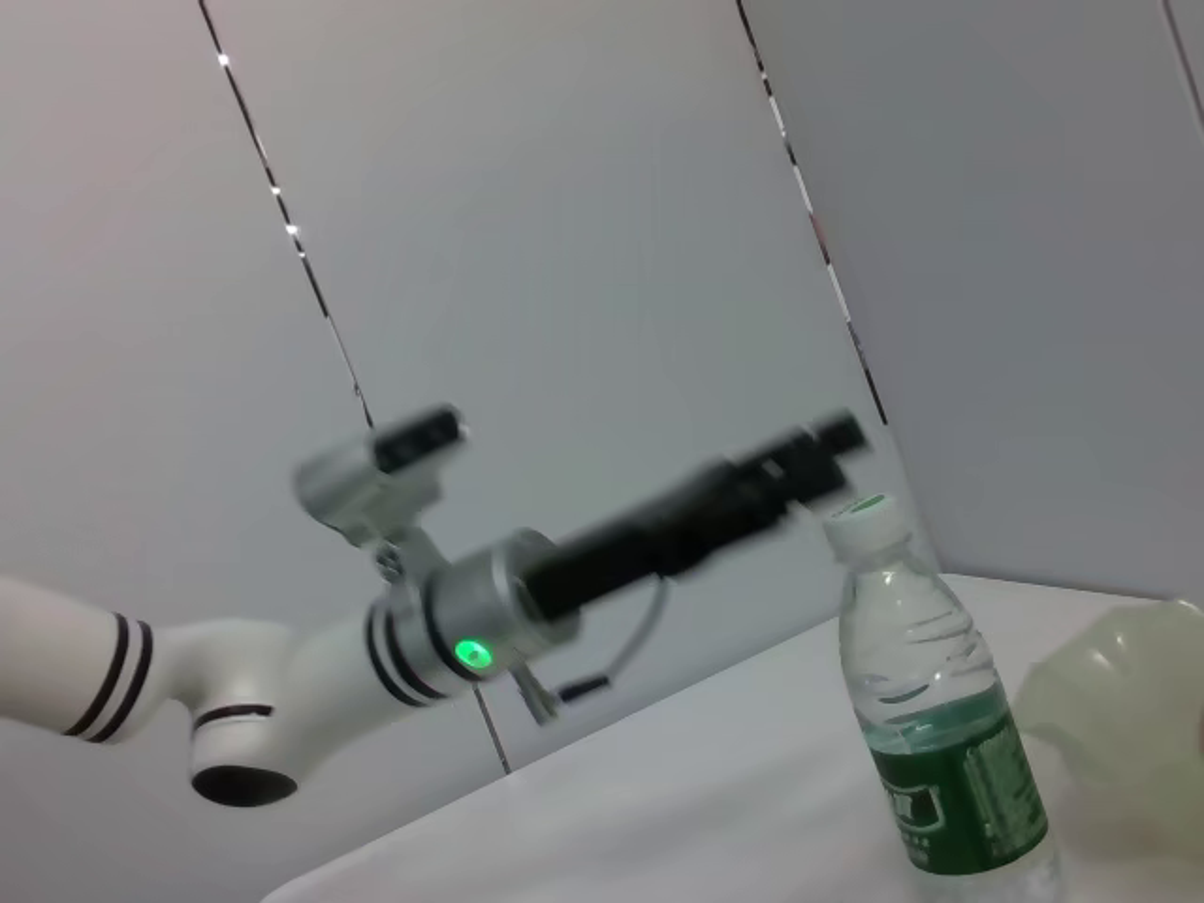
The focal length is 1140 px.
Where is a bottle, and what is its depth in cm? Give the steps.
Location: (930, 700)
Edge pixels: (864, 732), (1001, 686)
Span in the image = sqrt((1001 - 864)^2 + (732 - 686)^2) = 145 px
Actual span: about 5.8 cm
Depth = focal length * actual span / span in the image = 1140 * 5.8 / 145 = 45.6 cm
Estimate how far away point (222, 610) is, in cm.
83.7
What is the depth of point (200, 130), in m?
0.829
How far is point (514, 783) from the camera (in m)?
0.834
